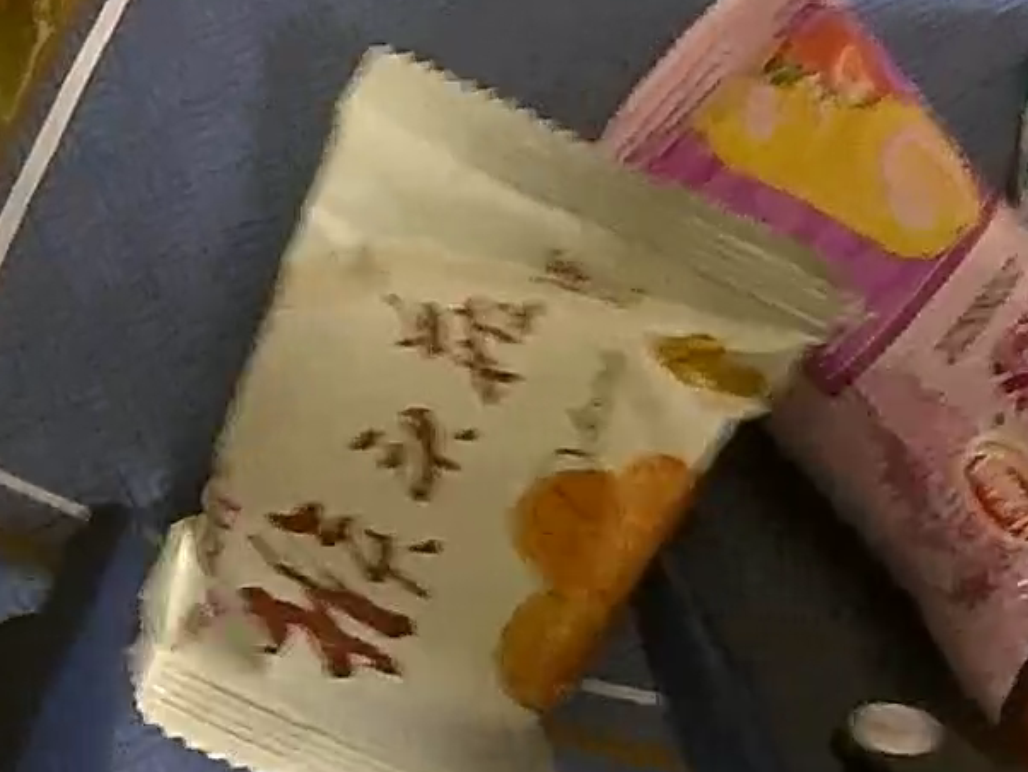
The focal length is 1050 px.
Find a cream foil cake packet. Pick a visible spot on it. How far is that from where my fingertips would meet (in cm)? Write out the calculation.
Where the fingertips would meet: at (382, 533), depth ≈ 13.1 cm
Cream foil cake packet: at (508, 354), depth ≈ 11.5 cm
Ahead = object depth - fingertip depth = 11.5 - 13.1 = -1.6 cm
Right of the fingertips ≈ 1.4 cm
Down from the fingertips ≈ -2.4 cm
Straight-line distance = √(ahead² + right² + down²) = √((-1.6)² + 1.4² + (-2.4)²) = 3.2 cm
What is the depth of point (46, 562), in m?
0.125
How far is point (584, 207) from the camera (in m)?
0.122
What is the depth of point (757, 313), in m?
0.116
